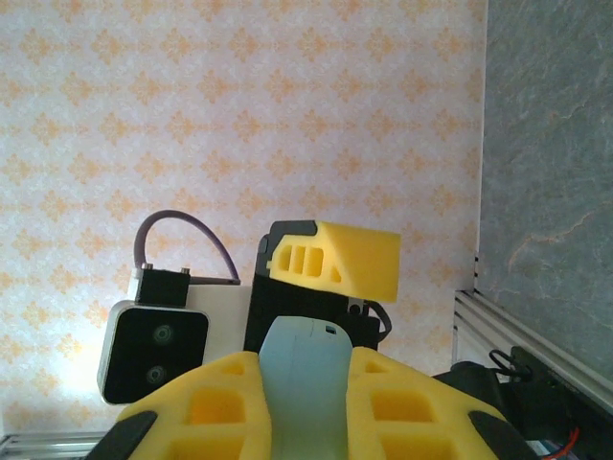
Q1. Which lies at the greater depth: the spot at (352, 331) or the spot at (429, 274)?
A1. The spot at (429, 274)

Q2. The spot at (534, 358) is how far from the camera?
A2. Approx. 488 millimeters

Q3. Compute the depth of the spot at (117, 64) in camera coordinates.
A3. Approx. 668 millimeters

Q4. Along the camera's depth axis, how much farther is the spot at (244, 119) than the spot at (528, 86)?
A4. Approx. 198 millimeters

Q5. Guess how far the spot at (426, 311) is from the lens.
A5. Approx. 751 millimeters

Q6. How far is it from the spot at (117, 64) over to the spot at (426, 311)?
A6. Approx. 748 millimeters

